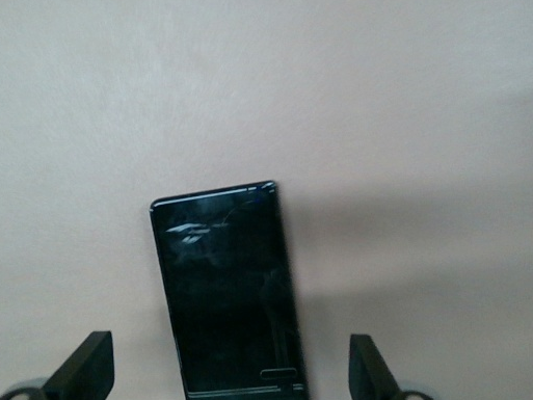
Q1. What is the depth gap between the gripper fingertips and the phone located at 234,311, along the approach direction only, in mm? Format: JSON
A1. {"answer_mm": 69}

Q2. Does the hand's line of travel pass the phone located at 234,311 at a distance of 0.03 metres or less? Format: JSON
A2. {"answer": true}

